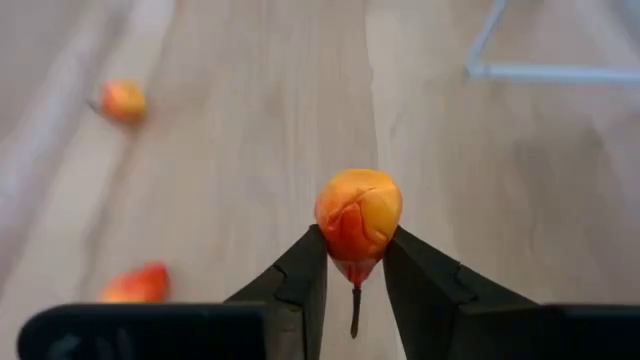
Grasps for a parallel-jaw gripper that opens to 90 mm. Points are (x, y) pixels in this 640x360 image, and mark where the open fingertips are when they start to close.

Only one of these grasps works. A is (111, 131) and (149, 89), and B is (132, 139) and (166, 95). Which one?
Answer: A

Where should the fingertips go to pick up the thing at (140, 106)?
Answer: [[96, 125], [159, 94]]

